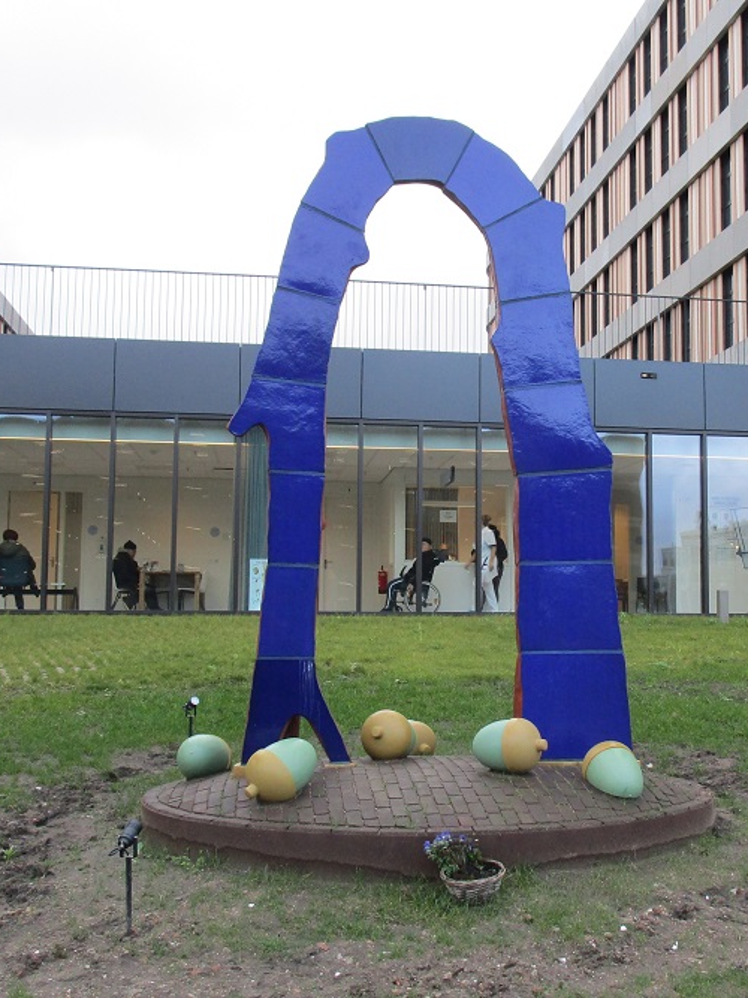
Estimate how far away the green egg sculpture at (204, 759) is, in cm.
671.1
